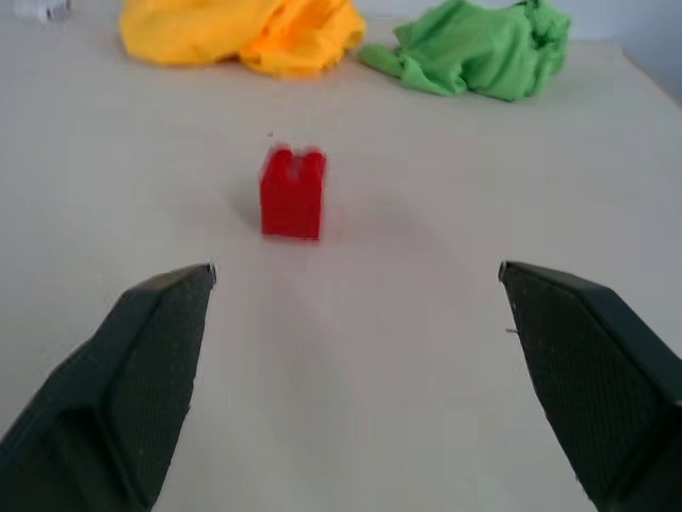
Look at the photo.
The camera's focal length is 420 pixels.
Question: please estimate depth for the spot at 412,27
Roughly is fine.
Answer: I'd say 50 cm.

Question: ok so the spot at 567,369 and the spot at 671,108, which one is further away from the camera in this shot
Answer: The spot at 671,108, it's more distant.

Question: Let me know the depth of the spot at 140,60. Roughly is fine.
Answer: Its depth is about 47 cm.

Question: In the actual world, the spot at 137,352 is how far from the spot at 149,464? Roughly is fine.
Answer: Roughly 2 cm in a straight line.

